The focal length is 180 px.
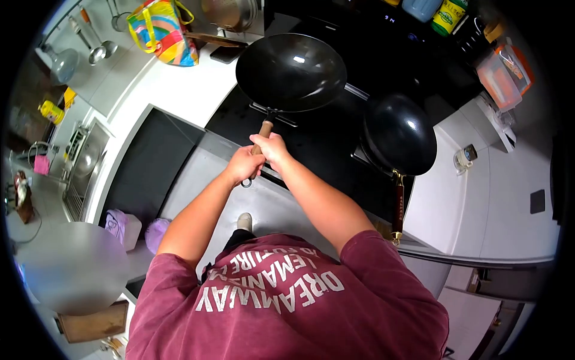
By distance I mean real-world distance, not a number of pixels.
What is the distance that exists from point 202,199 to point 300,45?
54.4 cm

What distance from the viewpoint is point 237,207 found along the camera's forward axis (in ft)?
4.561

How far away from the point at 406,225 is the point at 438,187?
30.8 cm

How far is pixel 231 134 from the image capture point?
0.665 m

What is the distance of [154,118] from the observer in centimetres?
111.9

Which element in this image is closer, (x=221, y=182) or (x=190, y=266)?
(x=190, y=266)

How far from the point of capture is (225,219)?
1.336 m

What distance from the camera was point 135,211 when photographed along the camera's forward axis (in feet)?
3.430

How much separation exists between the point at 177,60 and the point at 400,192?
1.048m

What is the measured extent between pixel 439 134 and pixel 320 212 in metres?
0.866

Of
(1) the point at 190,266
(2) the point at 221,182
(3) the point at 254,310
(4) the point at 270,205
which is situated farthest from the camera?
(4) the point at 270,205

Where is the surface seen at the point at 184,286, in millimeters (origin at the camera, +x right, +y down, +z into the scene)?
(-148, 160, 209)

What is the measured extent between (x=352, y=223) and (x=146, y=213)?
1404mm

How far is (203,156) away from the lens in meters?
1.410

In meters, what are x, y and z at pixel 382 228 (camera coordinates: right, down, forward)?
(0.426, 0.218, 0.693)

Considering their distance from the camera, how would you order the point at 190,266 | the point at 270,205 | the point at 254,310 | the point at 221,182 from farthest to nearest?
1. the point at 270,205
2. the point at 221,182
3. the point at 190,266
4. the point at 254,310

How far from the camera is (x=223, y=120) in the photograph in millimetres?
666

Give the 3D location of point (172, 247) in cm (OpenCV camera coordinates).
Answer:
(-19.8, 12.2, 26.7)

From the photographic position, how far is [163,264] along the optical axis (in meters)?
0.235

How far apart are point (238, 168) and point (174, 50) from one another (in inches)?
28.29

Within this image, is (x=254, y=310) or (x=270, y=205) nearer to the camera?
(x=254, y=310)

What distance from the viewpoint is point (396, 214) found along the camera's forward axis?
42.3 centimetres
